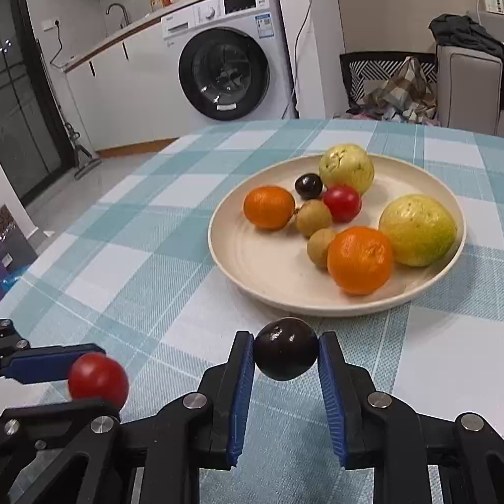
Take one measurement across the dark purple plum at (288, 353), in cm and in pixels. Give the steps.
True size ~ 2.4 cm
Endpoints: (269, 324), (302, 374)
Apparent size = sqrt((302 - 269)**2 + (374 - 324)**2) = 60 px
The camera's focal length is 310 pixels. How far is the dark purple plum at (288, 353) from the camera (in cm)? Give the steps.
Depth = focal length * true size / apparent size = 310 * 2.4 / 60 = 12.4 cm
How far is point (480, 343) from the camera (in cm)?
15.8
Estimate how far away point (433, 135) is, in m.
0.38
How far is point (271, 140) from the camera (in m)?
0.43
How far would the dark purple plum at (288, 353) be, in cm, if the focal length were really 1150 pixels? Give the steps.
Depth = focal length * true size / apparent size = 1150 * 2.4 / 60 = 46.0 cm
